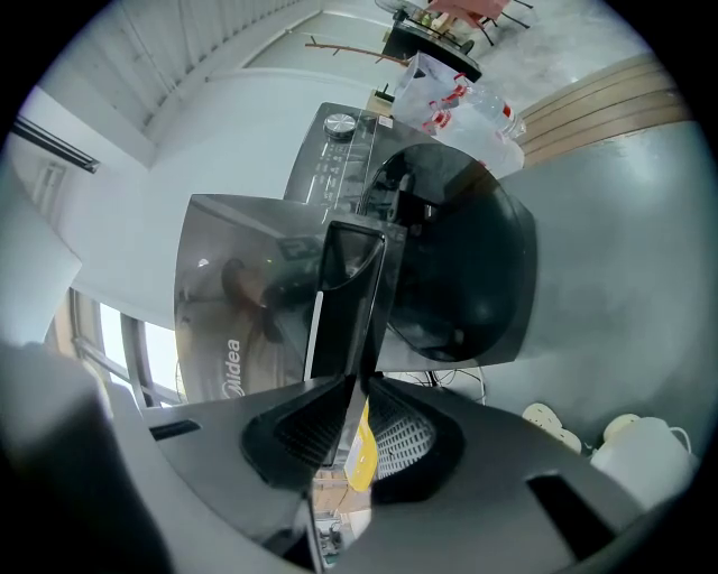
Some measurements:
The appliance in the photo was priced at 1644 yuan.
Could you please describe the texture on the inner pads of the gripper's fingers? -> The pads have a grid-like texture of small openings.
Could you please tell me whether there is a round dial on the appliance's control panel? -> Yes, there is a round dial on the control panel.
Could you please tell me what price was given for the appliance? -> The price given for the appliance was 1644 yuan.
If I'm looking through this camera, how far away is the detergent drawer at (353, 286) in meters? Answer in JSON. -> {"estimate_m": 0.106}
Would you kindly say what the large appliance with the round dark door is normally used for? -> It is normally used for washing clothes.
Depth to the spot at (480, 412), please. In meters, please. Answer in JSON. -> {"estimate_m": 0.051}
